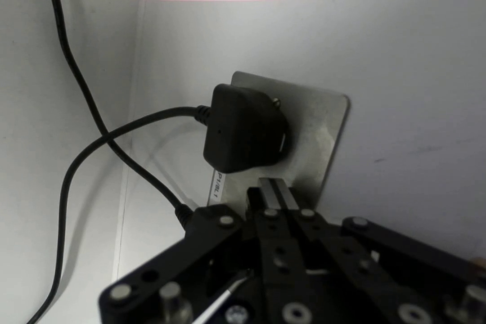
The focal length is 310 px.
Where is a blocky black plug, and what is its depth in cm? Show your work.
Position in the image: (246, 134)
Opposite edges: (241, 170), (253, 89)
Size in pixels = sqrt((253 - 241)**2 + (170 - 89)**2) = 82 px
True size ~ 4.5 cm
Distance from the camera = focal length * true size / size in pixels = 310 * 4.5 / 82 = 17.0 cm
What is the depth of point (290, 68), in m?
0.165
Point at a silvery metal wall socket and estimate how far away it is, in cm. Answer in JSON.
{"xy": [314, 107], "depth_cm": 15.3}
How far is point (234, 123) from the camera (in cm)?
16.4
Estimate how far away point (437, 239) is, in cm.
11.4
